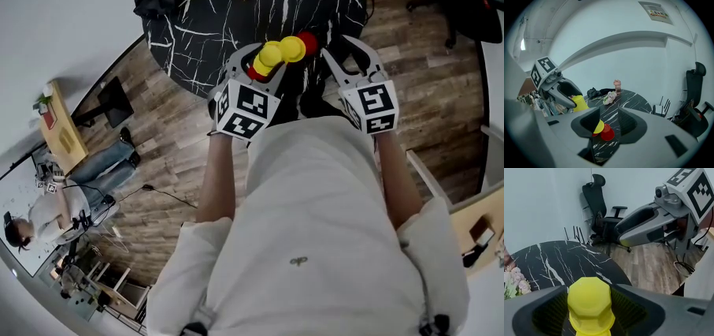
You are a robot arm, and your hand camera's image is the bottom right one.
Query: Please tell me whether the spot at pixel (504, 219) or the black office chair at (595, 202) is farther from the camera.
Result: The black office chair at (595, 202)
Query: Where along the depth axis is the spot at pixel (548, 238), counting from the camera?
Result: About 77.9 cm
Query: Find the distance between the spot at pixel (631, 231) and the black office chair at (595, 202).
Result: About 120.4 cm
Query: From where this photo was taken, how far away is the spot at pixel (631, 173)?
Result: About 108.9 cm
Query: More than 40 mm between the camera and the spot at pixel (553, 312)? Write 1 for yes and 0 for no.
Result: 1
